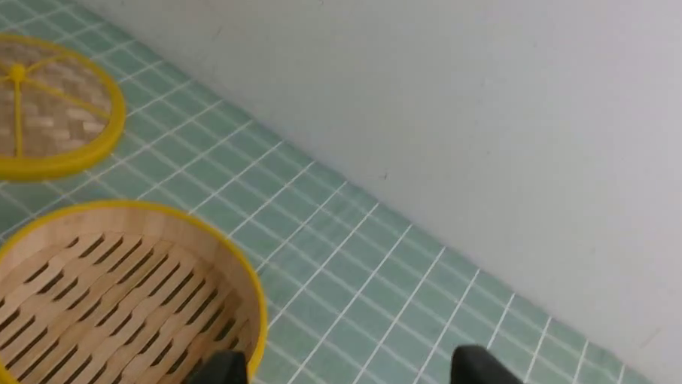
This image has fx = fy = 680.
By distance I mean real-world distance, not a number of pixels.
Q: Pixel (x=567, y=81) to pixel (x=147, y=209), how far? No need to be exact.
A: 41 centimetres
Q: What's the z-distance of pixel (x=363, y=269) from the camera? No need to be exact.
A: 76 centimetres
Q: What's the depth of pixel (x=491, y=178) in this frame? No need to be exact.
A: 76 centimetres
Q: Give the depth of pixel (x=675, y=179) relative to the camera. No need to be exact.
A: 66 centimetres
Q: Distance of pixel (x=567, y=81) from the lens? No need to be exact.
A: 67 centimetres
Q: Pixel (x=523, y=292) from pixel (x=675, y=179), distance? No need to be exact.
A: 22 centimetres
